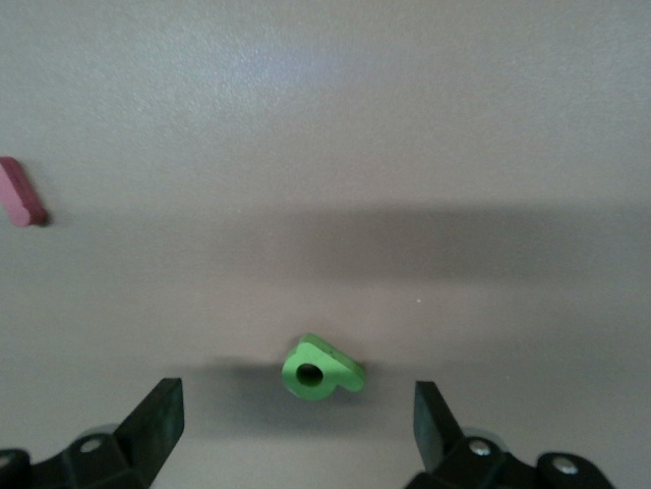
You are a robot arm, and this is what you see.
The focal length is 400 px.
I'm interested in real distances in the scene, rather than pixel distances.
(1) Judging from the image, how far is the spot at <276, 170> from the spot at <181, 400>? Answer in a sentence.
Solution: That's roughly 9.6 cm.
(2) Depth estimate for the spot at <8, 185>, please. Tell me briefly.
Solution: About 15.5 cm from the camera.
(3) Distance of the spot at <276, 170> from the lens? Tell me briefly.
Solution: Maybe 15.5 cm.
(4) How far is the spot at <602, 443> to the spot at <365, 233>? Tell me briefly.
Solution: approx 14.3 cm
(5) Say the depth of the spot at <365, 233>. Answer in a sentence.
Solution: Its depth is about 15.8 cm.
